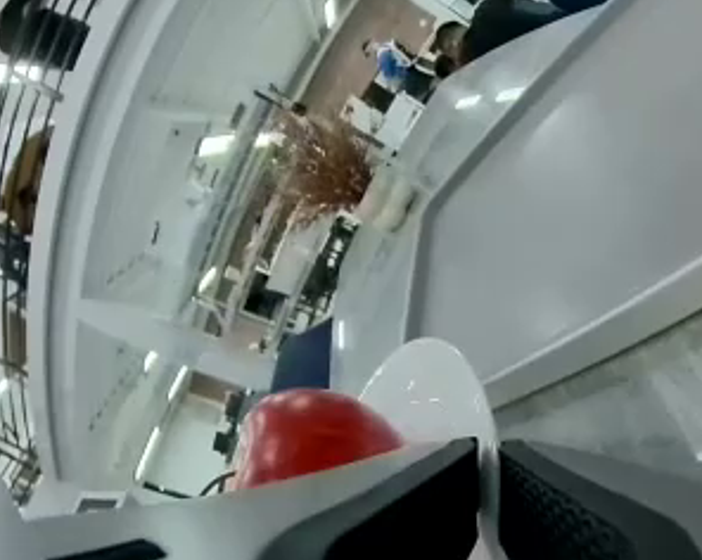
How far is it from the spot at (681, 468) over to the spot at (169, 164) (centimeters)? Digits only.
468.7
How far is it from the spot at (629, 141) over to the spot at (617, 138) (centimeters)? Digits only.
1.1
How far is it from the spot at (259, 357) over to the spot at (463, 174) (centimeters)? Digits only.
308.2
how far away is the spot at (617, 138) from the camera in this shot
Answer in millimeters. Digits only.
162
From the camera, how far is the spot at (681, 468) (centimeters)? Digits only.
8.6
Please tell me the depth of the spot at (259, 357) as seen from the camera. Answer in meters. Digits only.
3.197
